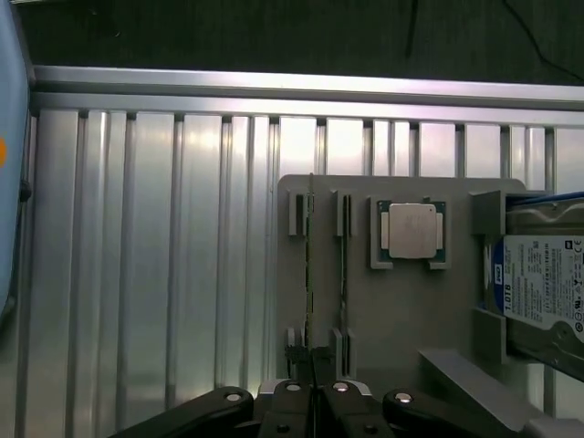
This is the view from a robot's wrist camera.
Between the hard drive at (542, 282) and the grey tray at (401, 311), the one that lies farther from the camera is the grey tray.
The scene depth at the processor at (413, 230) is 281 mm.
Point (210, 68) appears at a camera distance of 1147 mm.
Comparing point (517, 252) with point (447, 46), the object at greater depth is point (447, 46).
The distance from the camera to point (226, 32) is 1157 mm.
The range from the camera to point (142, 181) is 296 mm.
A string stretched from the grey tray at (401, 311) to the hard drive at (542, 282) would measure 102 mm.
Point (70, 348) is at a depth of 290 mm.
